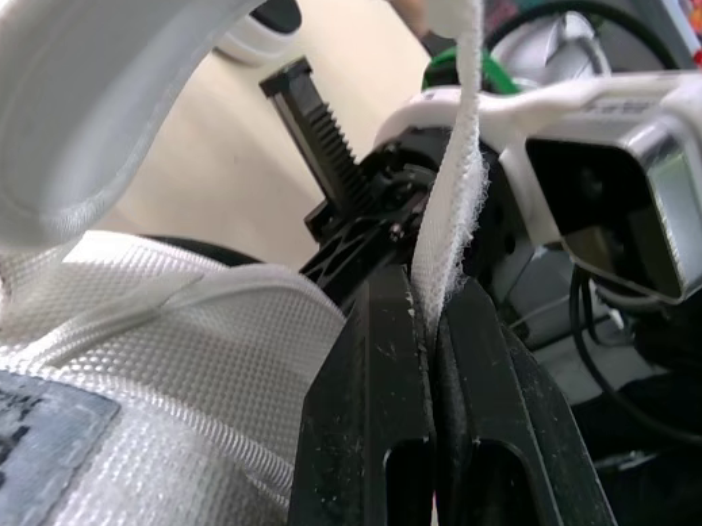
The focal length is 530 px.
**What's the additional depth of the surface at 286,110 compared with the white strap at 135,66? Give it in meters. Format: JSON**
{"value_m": 0.08}

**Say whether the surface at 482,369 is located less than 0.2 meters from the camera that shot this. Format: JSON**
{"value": true}

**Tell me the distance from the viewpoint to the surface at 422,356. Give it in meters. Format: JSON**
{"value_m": 0.07}

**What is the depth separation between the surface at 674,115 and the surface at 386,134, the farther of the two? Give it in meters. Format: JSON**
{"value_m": 0.07}

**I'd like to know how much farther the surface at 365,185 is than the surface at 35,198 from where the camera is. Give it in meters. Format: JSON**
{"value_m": 0.09}

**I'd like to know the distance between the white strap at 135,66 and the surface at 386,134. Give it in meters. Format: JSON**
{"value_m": 0.11}

